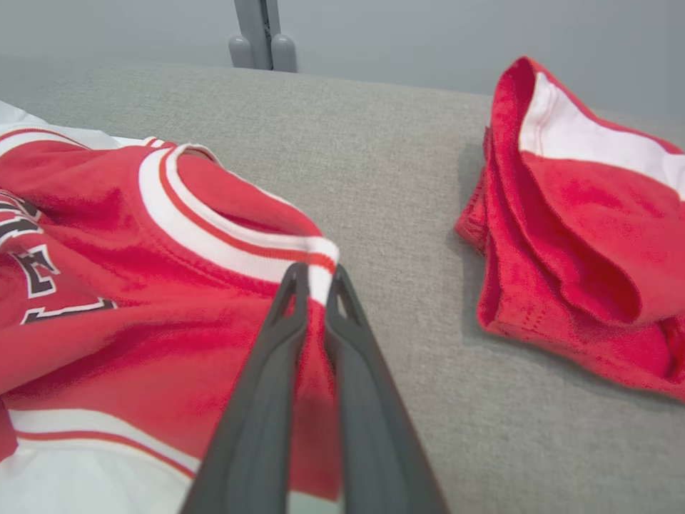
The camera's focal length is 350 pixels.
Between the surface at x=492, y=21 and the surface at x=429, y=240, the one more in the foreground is the surface at x=429, y=240.
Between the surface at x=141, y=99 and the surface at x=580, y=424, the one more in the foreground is the surface at x=580, y=424.
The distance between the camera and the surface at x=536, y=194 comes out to 0.167 metres.
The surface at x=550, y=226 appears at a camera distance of 0.160 metres.
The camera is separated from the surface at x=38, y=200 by 0.162 metres.
